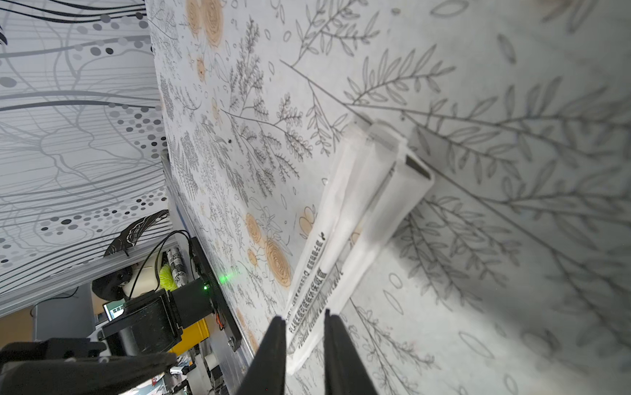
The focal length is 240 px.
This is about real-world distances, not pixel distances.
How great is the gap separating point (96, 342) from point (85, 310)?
89.0 centimetres

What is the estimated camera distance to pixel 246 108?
0.167 m

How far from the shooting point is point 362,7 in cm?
8.3

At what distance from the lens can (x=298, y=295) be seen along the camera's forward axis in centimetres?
17.2

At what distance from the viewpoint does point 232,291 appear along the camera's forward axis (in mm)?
355

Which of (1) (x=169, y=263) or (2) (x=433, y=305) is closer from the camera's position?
(2) (x=433, y=305)

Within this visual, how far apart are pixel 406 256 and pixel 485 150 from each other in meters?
0.047

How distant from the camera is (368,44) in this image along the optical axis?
0.281 ft

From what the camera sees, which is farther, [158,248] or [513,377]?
[158,248]

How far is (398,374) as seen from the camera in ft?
0.408

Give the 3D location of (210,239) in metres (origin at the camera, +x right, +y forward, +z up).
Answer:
(-0.163, 0.374, -0.059)

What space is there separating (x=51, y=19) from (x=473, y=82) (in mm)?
514

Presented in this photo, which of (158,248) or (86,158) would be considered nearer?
(86,158)

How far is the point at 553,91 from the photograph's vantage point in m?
0.056

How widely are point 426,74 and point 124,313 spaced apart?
0.455 metres

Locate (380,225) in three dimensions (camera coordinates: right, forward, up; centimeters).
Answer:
(2.7, 10.2, -1.1)

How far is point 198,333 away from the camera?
71.1 cm

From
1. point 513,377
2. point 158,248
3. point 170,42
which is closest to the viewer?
point 513,377

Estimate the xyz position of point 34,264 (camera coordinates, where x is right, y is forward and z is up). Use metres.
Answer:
(-0.639, 0.531, -0.142)

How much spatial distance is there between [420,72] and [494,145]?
29mm

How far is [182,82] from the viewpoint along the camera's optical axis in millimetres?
265

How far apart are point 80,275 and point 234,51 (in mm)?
764

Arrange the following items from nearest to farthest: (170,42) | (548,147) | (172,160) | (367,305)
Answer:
(548,147) → (367,305) → (170,42) → (172,160)
